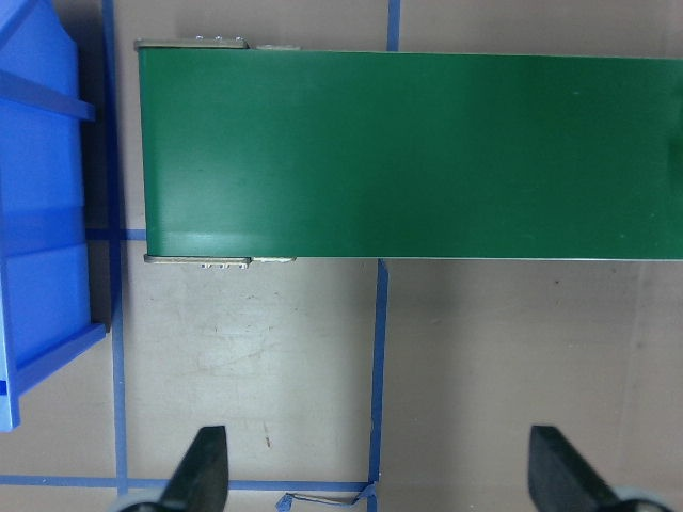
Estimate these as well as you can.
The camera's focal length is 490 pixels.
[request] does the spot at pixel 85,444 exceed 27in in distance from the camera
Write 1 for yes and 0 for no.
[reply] 0
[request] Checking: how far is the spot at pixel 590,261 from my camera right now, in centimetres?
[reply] Somewhere near 45.4cm.
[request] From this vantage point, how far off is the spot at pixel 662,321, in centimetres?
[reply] 46.4cm.
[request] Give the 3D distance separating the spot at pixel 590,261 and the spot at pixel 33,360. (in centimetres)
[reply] approx 46.2cm
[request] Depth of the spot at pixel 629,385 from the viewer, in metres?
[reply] The depth is 0.472m.
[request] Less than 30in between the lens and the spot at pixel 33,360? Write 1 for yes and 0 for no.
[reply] 1
